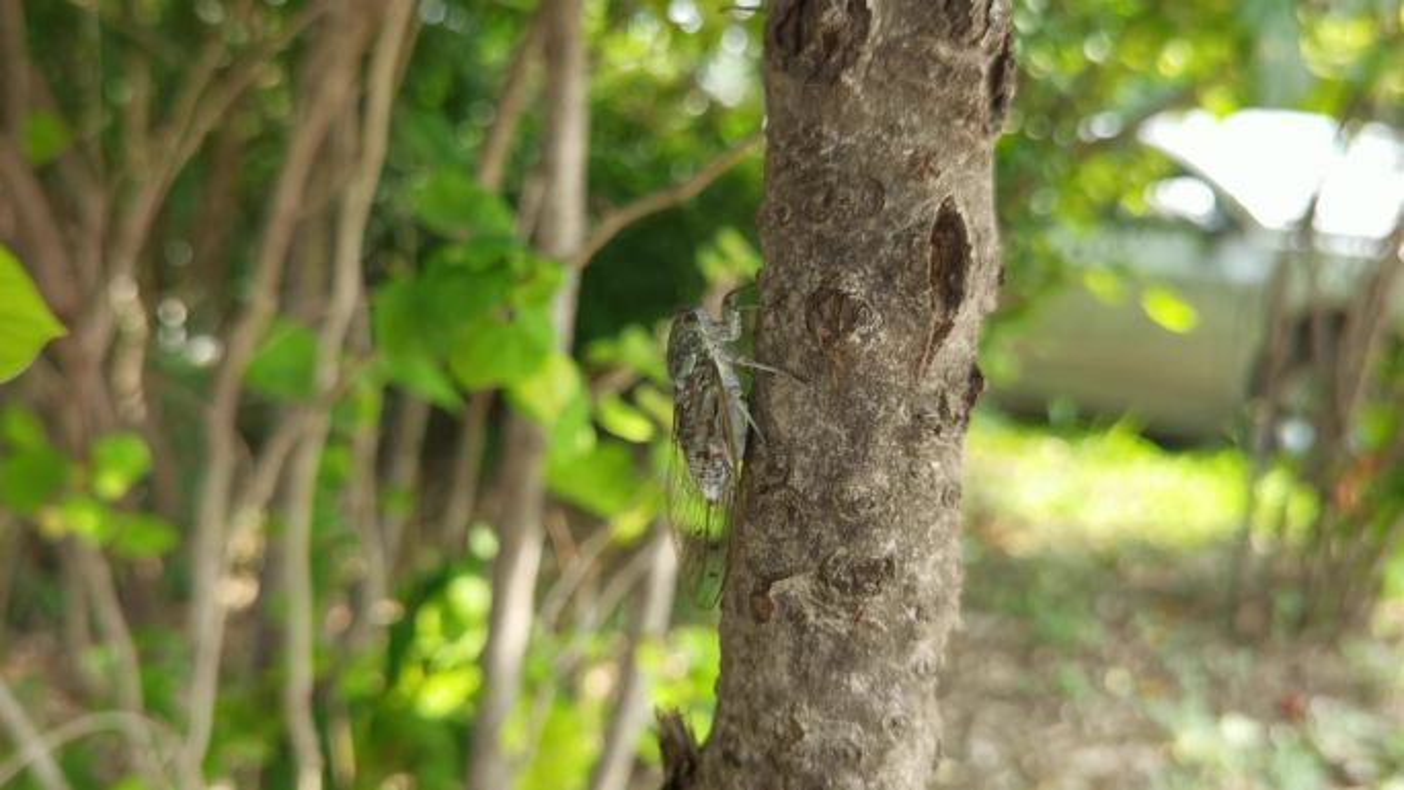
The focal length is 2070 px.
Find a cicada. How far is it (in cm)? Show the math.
Position in the image: (705, 440)
Opposite edges: (700, 604), (733, 292)
Apparent span = √((733 − 700)² + (604 − 292)²) = 314 px
Real span ≈ 5.5 cm
Distance = focal length × real span / apparent span = 2070 × 5.5 / 314 = 36.3 cm
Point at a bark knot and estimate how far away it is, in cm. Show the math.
Position in the image: (945, 280)
Opposite edges: (920, 378), (953, 202)
Apparent span = √((953 − 920)² + (378 − 202)²) = 179 px
Real span ≈ 2.7 cm
Distance = focal length × real span / apparent span = 2070 × 2.7 / 179 = 31.2 cm
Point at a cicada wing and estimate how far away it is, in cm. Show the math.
Position in the image: (698, 532)
Opposite edges: (676, 442), (711, 606)
Apparent span = √((711 − 676)² + (606 − 442)²) = 168 px
Real span ≈ 3.1 cm
Distance = focal length × real span / apparent span = 2070 × 3.1 / 168 = 38.2 cm
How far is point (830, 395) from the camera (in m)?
0.31
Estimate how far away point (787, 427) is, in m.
0.32
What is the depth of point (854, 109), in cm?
31.2
